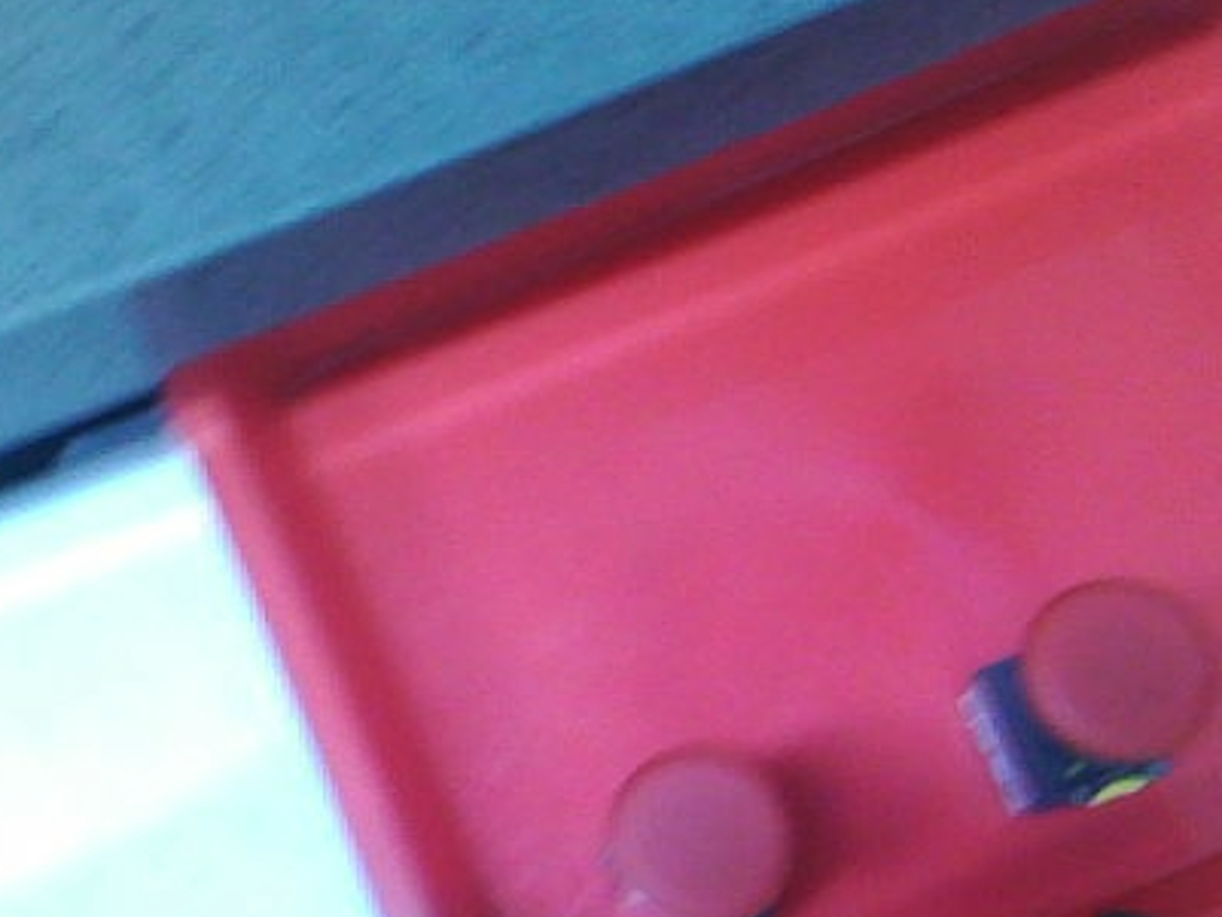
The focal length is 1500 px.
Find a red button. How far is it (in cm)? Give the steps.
Location: (1119, 662)
Edge pixels: (1022, 670), (1217, 670)
Size in the image = 1217 - 1022 = 195 px
True size ≈ 3.7 cm
Distance from the camera = focal length · true size / size in the image = 1500 · 3.7 / 195 = 28.5 cm
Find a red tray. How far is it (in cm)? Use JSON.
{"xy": [726, 464], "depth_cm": 40.0}
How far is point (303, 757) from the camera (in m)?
0.388
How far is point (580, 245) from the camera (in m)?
0.387
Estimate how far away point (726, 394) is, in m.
0.405
